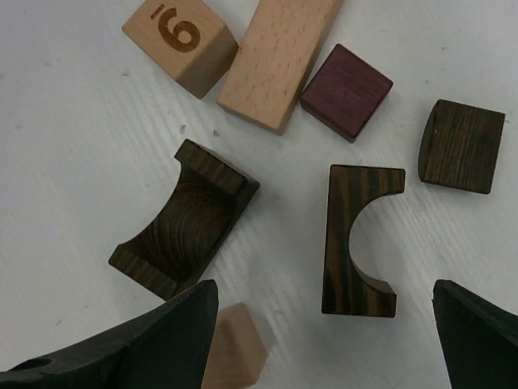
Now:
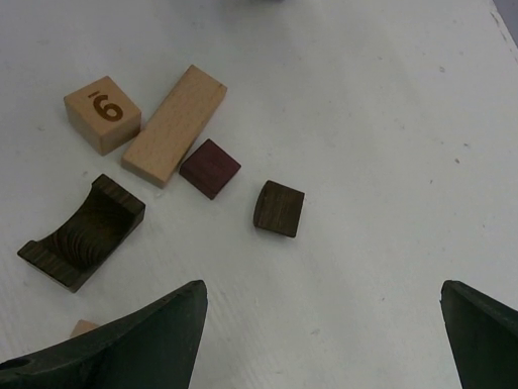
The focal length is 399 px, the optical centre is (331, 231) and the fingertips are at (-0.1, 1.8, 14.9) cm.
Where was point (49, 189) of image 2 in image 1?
[148, 157]
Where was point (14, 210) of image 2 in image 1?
[118, 191]
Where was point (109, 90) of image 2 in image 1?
out of view
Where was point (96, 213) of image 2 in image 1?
[195, 190]
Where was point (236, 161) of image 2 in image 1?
[385, 75]
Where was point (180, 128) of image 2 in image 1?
[292, 36]
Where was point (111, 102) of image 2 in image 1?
[182, 19]
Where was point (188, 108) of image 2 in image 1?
out of view
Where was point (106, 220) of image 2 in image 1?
[209, 199]
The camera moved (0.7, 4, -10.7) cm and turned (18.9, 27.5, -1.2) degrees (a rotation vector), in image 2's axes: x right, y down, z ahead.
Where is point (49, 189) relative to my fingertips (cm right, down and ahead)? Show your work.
Same point in image 1: (148, 157)
Lens distortion: small
Corrected for the turn = (148, 157) rotated by (-18.9, -27.5, 1.2) degrees = (-176, 281)
Parallax in x = -176 - 49 = -225 px
Pixels from centre = -176 - 331 = -507 px
Depth = (focal length * move right - pixels from centre * move ahead) / parallax = (399 * 0.7 - (-507) * (-10.7)) / (-225) = (279.3 - 5424.9) / (-225) = -5145.6 / (-225) = 22.9 cm
Right of the camera ≈ -16.4 cm
Down from the camera ≈ -2.5 cm
From the fingertips = (right, down, depth) - fingertips = (-16.4, -2.5, 22.9) - (-0.1, 1.8, 14.9) = (-16.3, -4.3, 8.0) cm
Between the fingers? no
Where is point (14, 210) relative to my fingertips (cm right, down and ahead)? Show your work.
Same point in image 1: (118, 191)
Lens distortion: small
Corrected for the turn = (118, 191) rotated by (-18.9, -27.5, 1.2) degrees = (-265, 333)
Parallax in x = -265 - 14 = -279 px
Pixels from centre = -265 - 331 = -596 px
Depth = (focal length * move right - pixels from centre * move ahead) / parallax = (399 * 0.7 - (-596) * (-10.7)) / (-279) = (279.3 - 6377.2) / (-279) = -6097.9 / (-279) = 21.9 cm
Right of the camera ≈ -17.7 cm
Down from the camera ≈ -1.2 cm
From the fingertips = (right, down, depth) - fingertips = (-17.7, -1.2, 21.9) - (-0.1, 1.8, 14.9) = (-17.6, -3.0, 7.0) cm
Between the fingers? no
